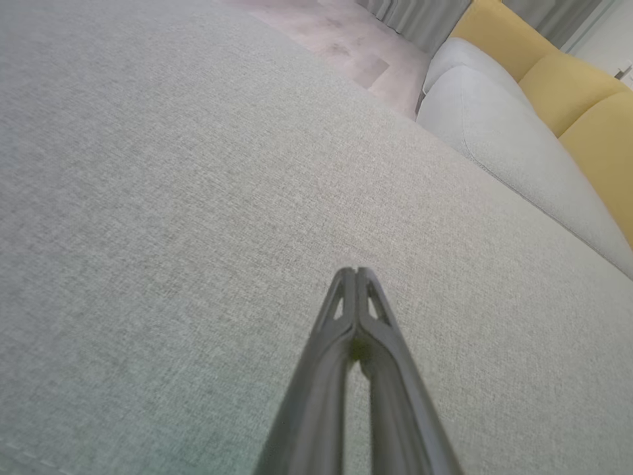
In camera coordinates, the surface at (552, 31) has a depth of 273.3 cm.
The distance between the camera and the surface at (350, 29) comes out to 225.9 cm.
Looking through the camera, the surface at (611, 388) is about 21.0 cm away.
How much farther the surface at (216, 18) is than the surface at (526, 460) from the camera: 19.7 cm.
